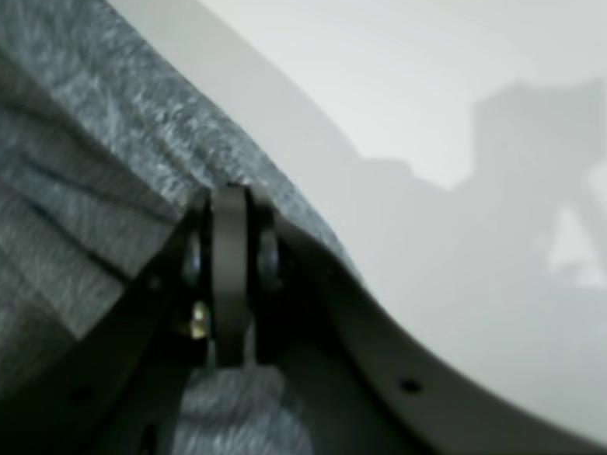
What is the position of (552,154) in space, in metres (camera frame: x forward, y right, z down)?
(0.184, 0.096, -0.028)

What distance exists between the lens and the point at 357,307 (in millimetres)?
77

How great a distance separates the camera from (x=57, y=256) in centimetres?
21.7

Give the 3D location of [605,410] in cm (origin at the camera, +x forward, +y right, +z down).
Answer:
(17.5, 11.1, 6.9)

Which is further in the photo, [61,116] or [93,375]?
[61,116]

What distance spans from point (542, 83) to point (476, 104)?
25 mm

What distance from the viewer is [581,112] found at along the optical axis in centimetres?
18.3

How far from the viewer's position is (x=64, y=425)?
1.93 inches

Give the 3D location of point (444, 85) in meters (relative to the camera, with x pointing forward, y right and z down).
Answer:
(0.193, 0.058, -0.061)

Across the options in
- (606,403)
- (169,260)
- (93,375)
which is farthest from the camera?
(606,403)

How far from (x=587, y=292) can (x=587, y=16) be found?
4.23 inches

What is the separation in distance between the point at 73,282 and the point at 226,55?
0.470 ft

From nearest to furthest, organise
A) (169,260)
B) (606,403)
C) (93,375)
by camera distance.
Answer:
(93,375)
(169,260)
(606,403)

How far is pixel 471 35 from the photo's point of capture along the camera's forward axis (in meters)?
0.192

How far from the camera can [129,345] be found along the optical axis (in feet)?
0.212

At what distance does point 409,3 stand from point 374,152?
0.067 meters

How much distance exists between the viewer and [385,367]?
64 mm

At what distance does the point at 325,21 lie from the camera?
0.205 metres

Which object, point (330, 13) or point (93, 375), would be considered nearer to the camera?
point (93, 375)

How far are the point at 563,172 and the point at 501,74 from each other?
46mm

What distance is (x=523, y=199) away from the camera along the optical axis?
0.184 meters

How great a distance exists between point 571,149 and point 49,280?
0.253 meters
